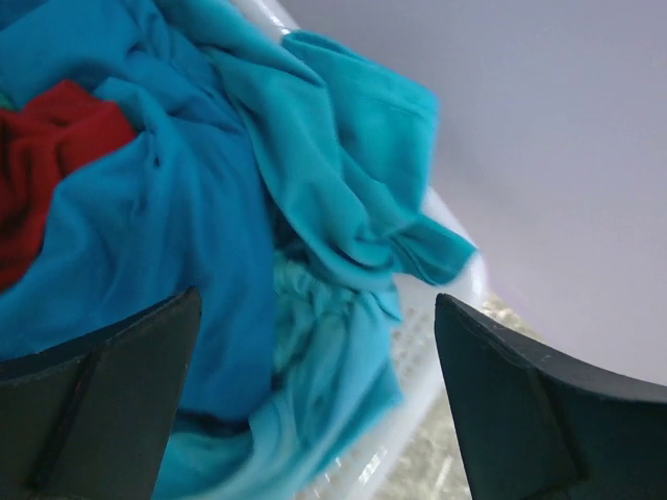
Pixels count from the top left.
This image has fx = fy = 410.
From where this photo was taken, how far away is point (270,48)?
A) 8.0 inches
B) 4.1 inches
A)
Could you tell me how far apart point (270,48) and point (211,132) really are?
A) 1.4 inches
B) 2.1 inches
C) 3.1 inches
B)
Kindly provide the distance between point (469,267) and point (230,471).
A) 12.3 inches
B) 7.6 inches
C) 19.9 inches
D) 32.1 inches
B)
